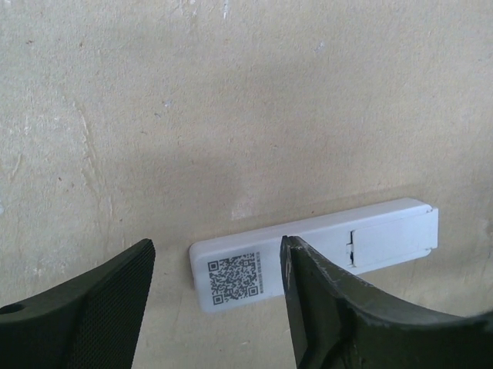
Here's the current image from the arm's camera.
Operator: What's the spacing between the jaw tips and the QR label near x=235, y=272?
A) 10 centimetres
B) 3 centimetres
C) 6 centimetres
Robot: B) 3 centimetres
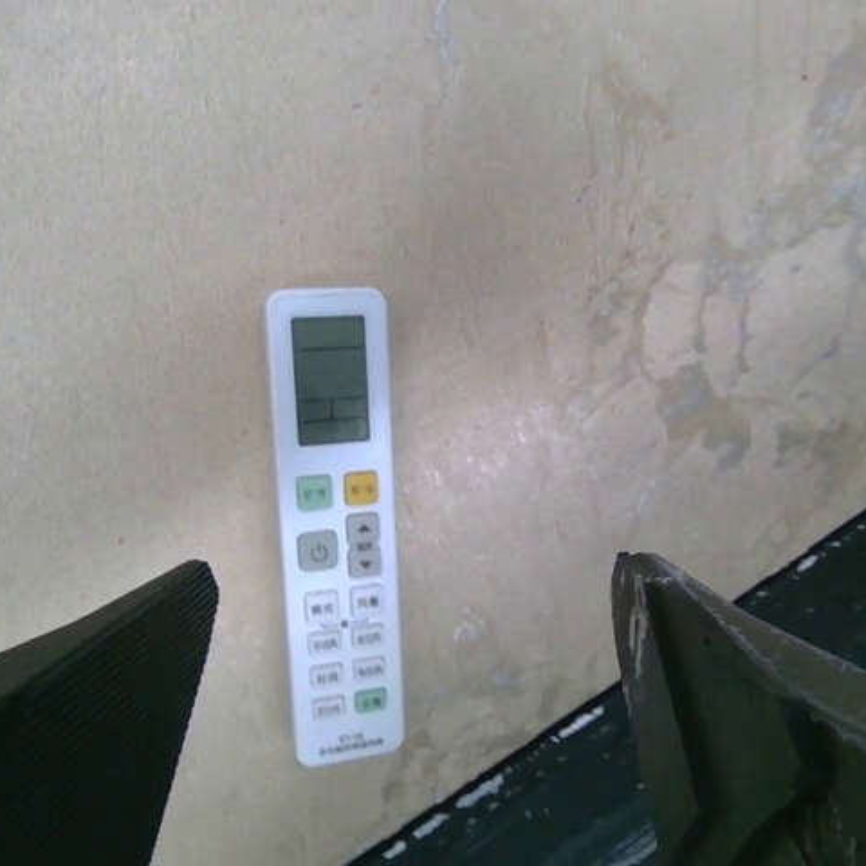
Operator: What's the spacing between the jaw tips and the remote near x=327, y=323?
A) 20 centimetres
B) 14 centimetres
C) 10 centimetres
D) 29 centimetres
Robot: C) 10 centimetres
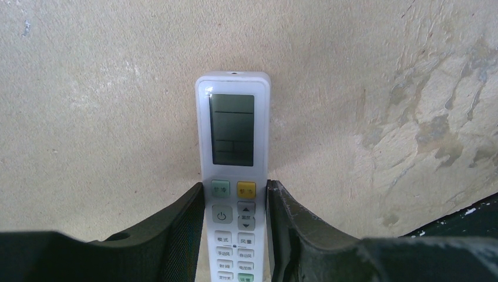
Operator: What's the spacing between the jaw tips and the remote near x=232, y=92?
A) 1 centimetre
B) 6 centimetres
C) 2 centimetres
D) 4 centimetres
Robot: B) 6 centimetres
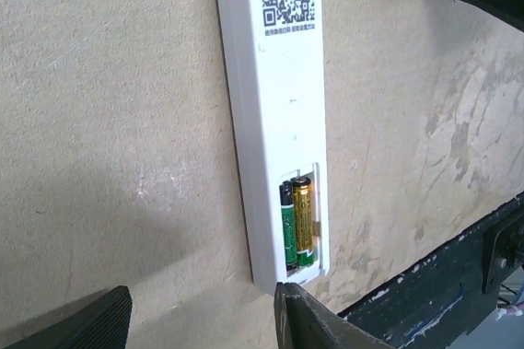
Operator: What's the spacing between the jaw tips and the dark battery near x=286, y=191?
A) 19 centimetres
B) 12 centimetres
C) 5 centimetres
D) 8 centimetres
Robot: C) 5 centimetres
